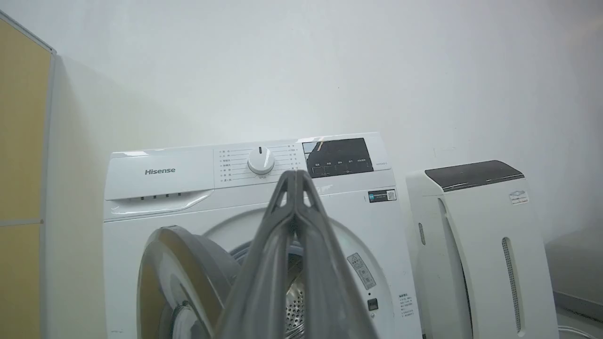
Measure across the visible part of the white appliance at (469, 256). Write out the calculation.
Actual size ≈ 41.6 cm
Opposite edges: (417, 264), (543, 246)
Apparent size = √((543 - 417)² + (264 - 246)²) = 127 px
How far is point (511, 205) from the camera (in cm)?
74.4
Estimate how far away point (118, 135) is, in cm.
91.3
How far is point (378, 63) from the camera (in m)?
1.143
